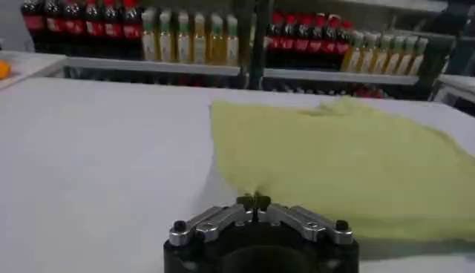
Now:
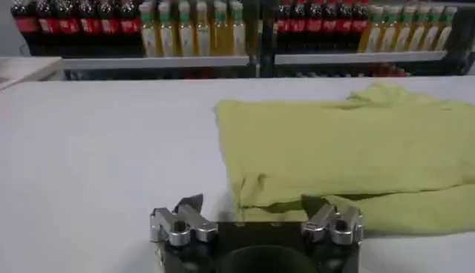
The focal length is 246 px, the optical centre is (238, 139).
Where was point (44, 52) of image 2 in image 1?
[48, 49]
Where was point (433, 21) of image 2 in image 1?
[407, 50]
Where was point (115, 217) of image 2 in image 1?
[117, 191]
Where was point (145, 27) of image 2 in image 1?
[146, 33]
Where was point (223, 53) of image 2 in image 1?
[217, 62]
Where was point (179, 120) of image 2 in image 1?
[172, 121]
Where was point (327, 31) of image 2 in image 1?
[313, 51]
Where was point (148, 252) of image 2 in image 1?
[142, 215]
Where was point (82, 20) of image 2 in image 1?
[87, 22]
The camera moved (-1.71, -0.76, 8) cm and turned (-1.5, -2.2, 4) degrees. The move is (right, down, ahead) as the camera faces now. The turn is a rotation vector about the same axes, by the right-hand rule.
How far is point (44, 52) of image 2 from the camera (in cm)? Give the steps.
In image 1: (48, 49)
Lens distortion: small
Without the rotation = (48, 49) rotated by (1.5, 2.2, -4) degrees = (55, 57)
Shift in x = 55 - 44 = 11 px
Pixels from centre = 55 - 238 = -183 px
Depth = (focal length * move right - pixels from centre * move ahead) / shift = (246 * (-1.71) - (-183) * 8) / 11 = (-420.66 - (-1464)) / 11 = 1043.34 / 11 = 94.8 cm
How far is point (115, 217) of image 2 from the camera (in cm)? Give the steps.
In image 1: (117, 191)
Lens distortion: small
Without the rotation = (117, 191) rotated by (1.5, 2.2, -4) degrees = (133, 191)
Shift in y = 191 - 217 = -26 px
Pixels from centre = 191 - 139 = 52 px
Depth = (focal length * move down - pixels from centre * move ahead) / shift = (246 * (-0.76) - 52 * 8) / (-26) = (-186.96 - 416) / (-26) = -602.96 / (-26) = 23.2 cm
